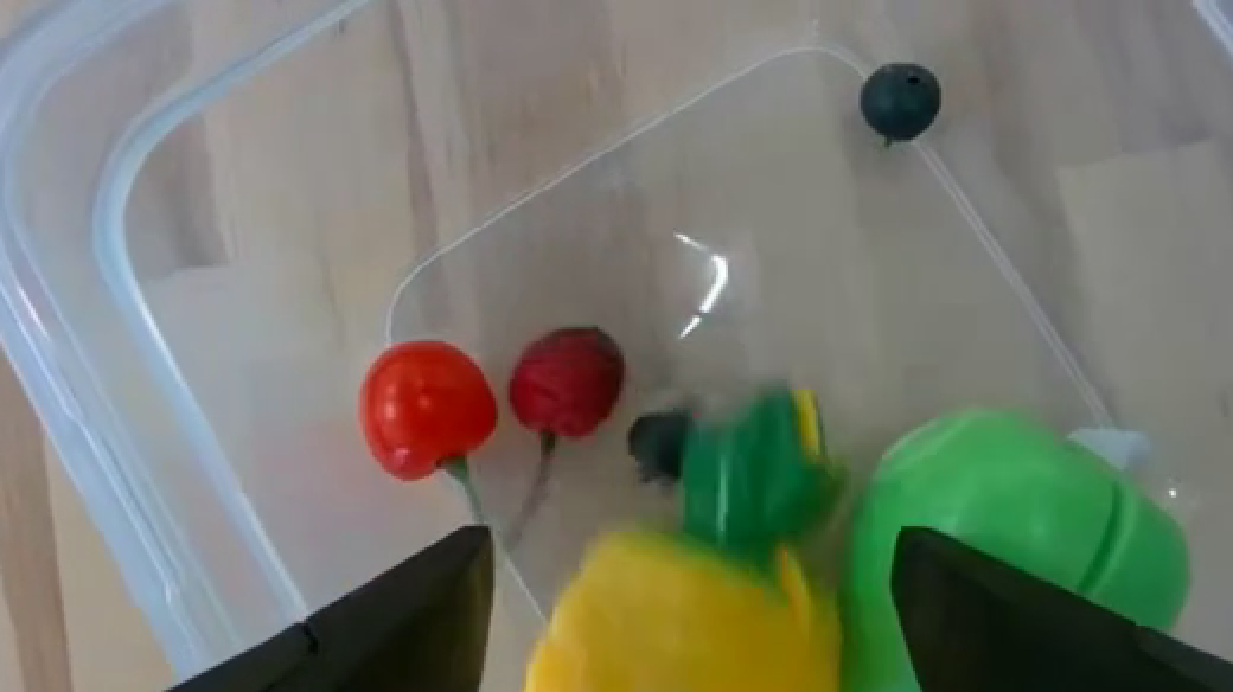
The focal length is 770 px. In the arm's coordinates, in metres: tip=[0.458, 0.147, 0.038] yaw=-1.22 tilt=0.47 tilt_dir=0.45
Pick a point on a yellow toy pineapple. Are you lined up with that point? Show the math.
Yellow toy pineapple: pixel (679, 688)
Going straight down, the gripper lands at: (710, 565)
Offset right in the image: about -0.004 m
Offset up in the image: about -0.018 m
Image right, in the arm's axes = (cos(yaw), sin(yaw)) = (cos(-1.22), sin(-1.22)) = (0.344, -0.939)
Image up, in the arm's axes = (-sin(yaw), cos(yaw)) = (0.939, 0.344)
Move = offset right * image right + offset up * image up = -0.004 * (0.344, -0.939) + (-0.018) * (0.939, 0.344) = (-0.018, -0.002) m
New position = tip + move = (0.458, 0.147) + (-0.018, -0.002) = (0.440, 0.145) m
Length of the move = sqrt((-0.018)^2 + (-0.002)^2) = 0.018 m
Lined up (within 0.02 m)? 0.018 < 0.02, so yes
